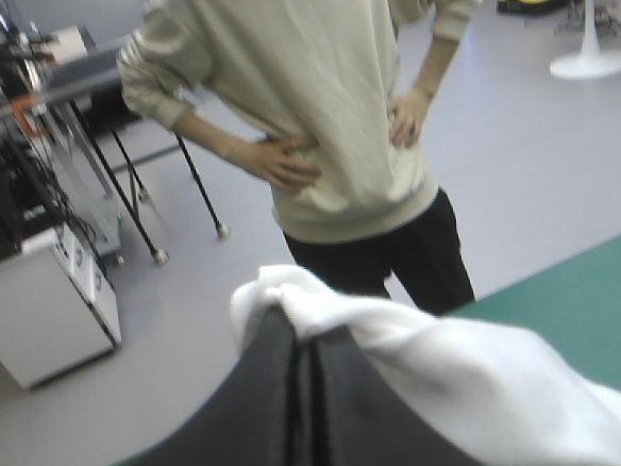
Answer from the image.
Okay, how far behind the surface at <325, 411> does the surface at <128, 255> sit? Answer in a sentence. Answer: Along the viewing axis, the surface at <128, 255> lies beyond the surface at <325, 411> by 3.16 m.
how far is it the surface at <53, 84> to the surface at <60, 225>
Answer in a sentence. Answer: The surface at <60, 225> lies at a distance from the surface at <53, 84> of about 0.69 m.
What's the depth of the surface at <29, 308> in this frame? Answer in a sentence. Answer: The depth at the surface at <29, 308> is 2.16 m.
